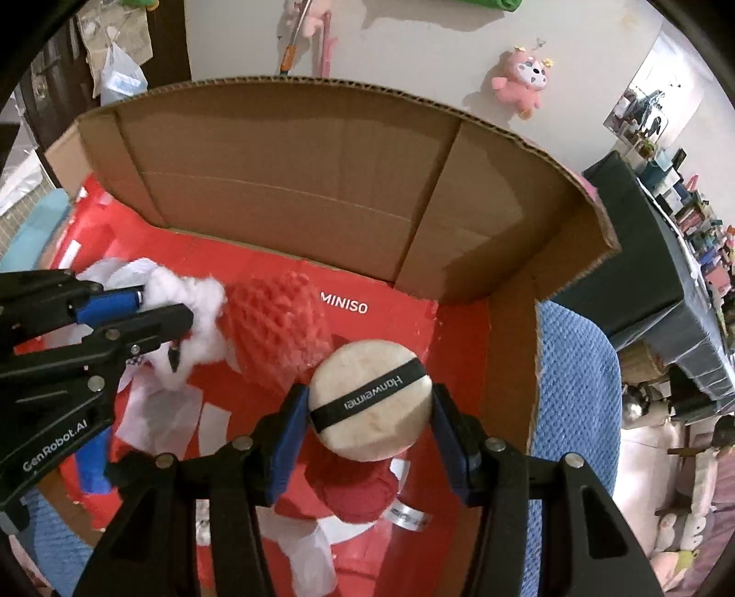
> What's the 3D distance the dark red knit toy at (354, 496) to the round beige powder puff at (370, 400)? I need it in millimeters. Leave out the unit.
57
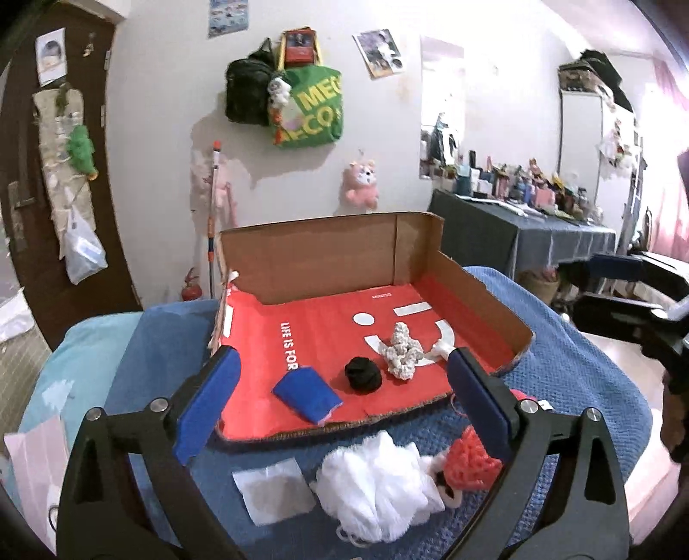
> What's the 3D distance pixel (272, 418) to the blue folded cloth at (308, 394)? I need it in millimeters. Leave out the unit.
47
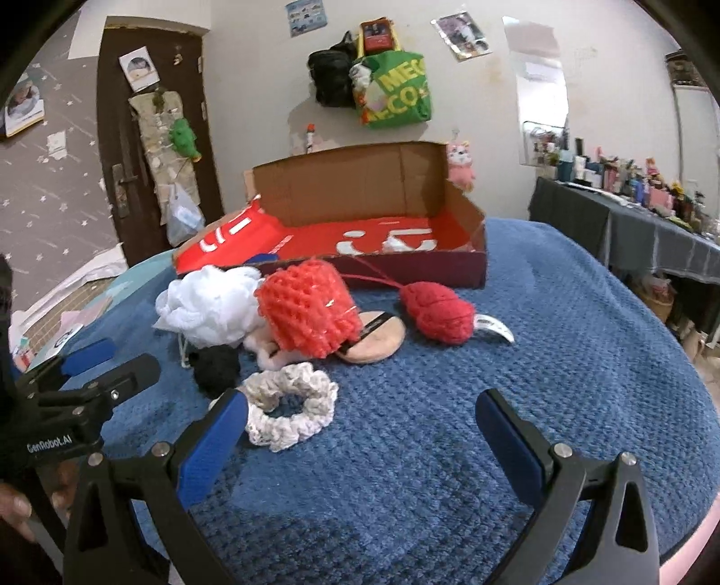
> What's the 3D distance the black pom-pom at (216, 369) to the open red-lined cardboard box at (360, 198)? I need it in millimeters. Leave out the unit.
397
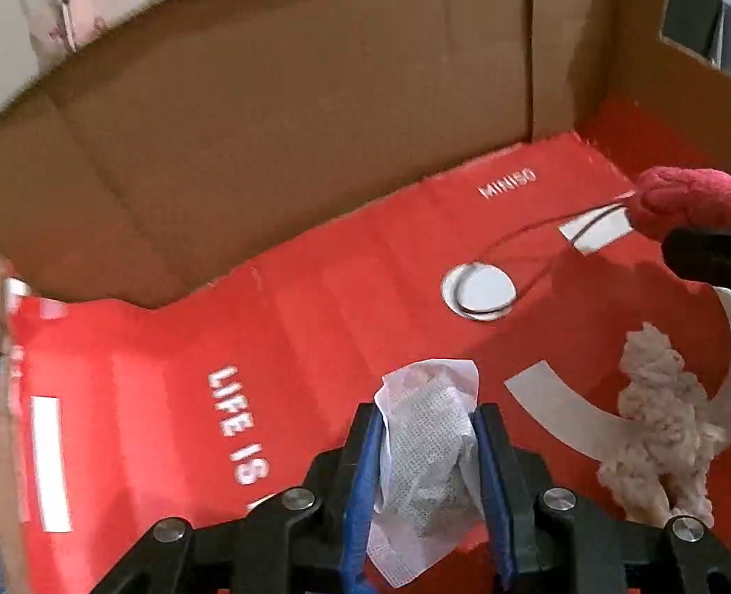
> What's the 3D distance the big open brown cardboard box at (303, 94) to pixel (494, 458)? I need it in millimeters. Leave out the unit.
156
